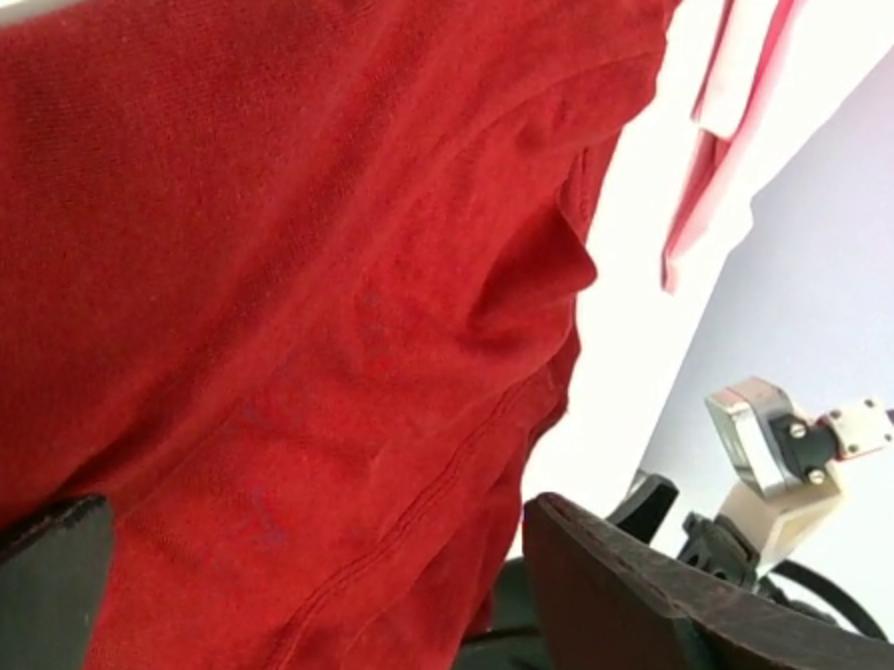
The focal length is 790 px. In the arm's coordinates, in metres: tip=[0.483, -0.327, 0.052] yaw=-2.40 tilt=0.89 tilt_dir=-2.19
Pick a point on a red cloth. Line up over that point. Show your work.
Red cloth: at (207, 247)
Where the gripper would land: (214, 427)
Offset right in the image ~ 0.001 m
Offset up in the image ~ 0.044 m
Image right, in the arm's axes = (cos(yaw), sin(yaw)) = (cos(-2.40), sin(-2.40)) = (-0.737, -0.675)
Image up, in the arm's axes = (-sin(yaw), cos(yaw)) = (0.675, -0.737)
Move = offset right * image right + offset up * image up = 0.001 * (-0.737, -0.675) + 0.044 * (0.675, -0.737) = (0.029, -0.033) m
Target = tip + move = (0.483, -0.327) + (0.029, -0.033) = (0.512, -0.360) m
Distance to move = sqrt(0.029**2 + (-0.033)**2) = 0.044 m
Lined up before moving (within 0.02 m)? 0.044 >= 0.02, so no
